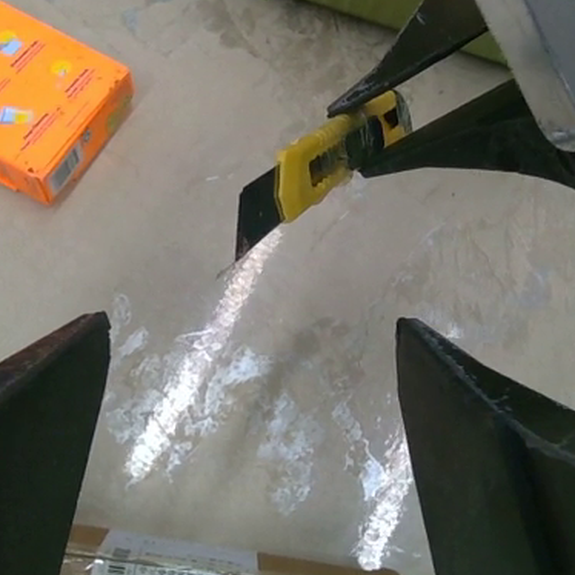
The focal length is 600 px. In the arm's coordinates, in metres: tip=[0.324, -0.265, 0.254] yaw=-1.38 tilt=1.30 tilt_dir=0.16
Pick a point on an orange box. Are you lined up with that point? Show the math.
Orange box: pixel (16, 96)
Going straight down, the gripper lands at: (229, 445)
Offset right in the image ≈ -0.148 m
Offset up in the image ≈ 0.211 m
Image right, in the arm's axes = (cos(yaw), sin(yaw)) = (cos(-1.38), sin(-1.38)) = (0.190, -0.982)
Image up, in the arm's axes = (-sin(yaw), cos(yaw)) = (0.982, 0.190)
Move = offset right × image right + offset up × image up = -0.148 × (0.190, -0.982) + 0.211 × (0.982, 0.190) = (0.179, 0.185) m
Target = tip + move = (0.324, -0.265) + (0.179, 0.185) = (0.503, -0.080) m
Distance to move = √(0.179² + 0.185²) = 0.257 m
Lined up (within 0.02 m)? 0.257 ≥ 0.02, so no
